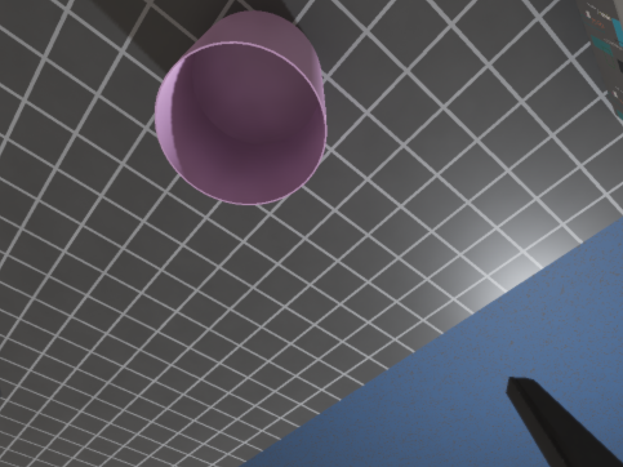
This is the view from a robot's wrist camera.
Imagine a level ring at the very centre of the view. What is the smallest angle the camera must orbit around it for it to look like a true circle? 36 deg
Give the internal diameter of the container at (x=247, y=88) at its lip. 12cm
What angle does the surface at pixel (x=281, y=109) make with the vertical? 90 deg
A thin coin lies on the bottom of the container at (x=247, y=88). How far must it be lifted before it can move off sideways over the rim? 10cm
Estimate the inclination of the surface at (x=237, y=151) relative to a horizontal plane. 88 deg
